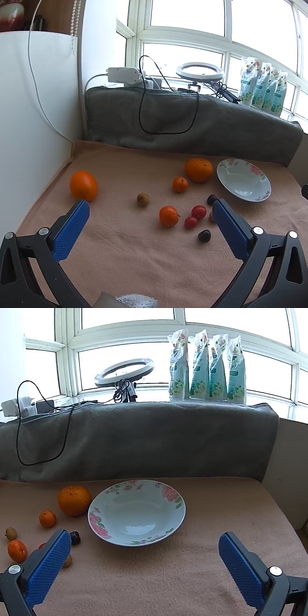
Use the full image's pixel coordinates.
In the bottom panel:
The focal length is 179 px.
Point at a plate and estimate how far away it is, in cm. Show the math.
Location: (137, 512)
Endpoints: (88, 513), (185, 513)
Apparent span = 185 - 88 = 97 px
Physical span ≈ 17.9 cm
Depth = focal length · physical span / apparent span = 179 · 17.9 / 97 = 33.0 cm
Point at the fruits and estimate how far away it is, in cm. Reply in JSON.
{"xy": [74, 500], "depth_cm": 33.3}
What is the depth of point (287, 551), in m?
0.22
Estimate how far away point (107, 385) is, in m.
0.57
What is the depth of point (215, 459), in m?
0.40
